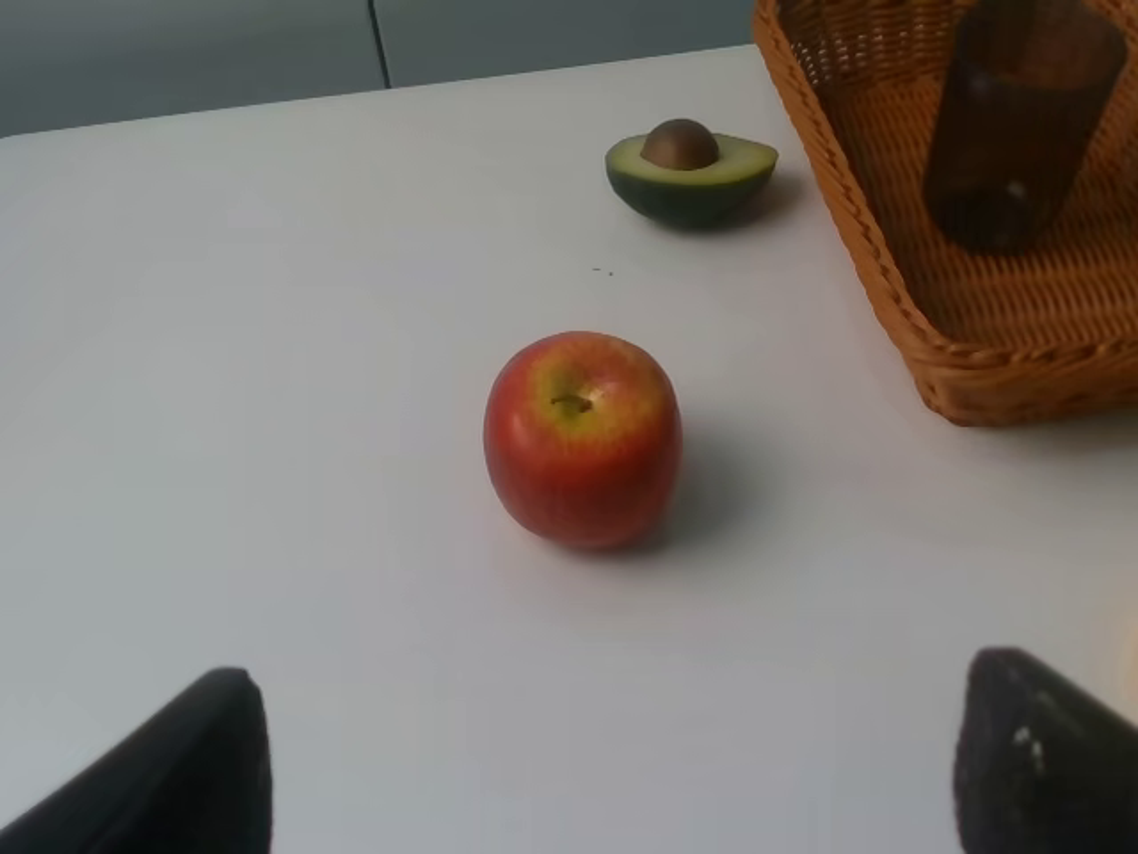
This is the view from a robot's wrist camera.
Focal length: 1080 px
The apple less wide than 2 inches?
(a) No
(b) Yes
(a)
Need to know the nearer one: the basket or the avocado.
(a) the basket
(b) the avocado
(a)
Please report the distance between the lens and the apple.
(a) 30.1 inches
(b) 15.4 inches
(b)
